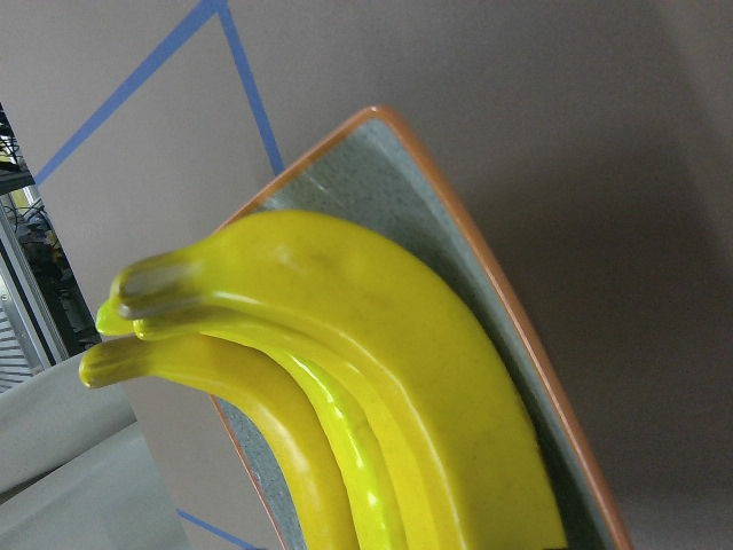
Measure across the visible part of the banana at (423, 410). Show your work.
Actual size ~ 11.3 cm
Edges: (195, 244), (556, 508)
Size in the image = sqrt((556 - 195)**2 + (508 - 244)**2) = 447 px
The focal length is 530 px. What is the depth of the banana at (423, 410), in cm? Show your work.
Distance from the camera = focal length * actual size / size in the image = 530 * 11.3 / 447 = 13.4 cm
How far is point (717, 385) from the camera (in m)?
0.177
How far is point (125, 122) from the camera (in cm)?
38.1
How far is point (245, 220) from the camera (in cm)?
14.2
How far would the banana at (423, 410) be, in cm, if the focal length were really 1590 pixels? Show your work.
Distance from the camera = focal length * actual size / size in the image = 1590 * 11.3 / 447 = 40.2 cm
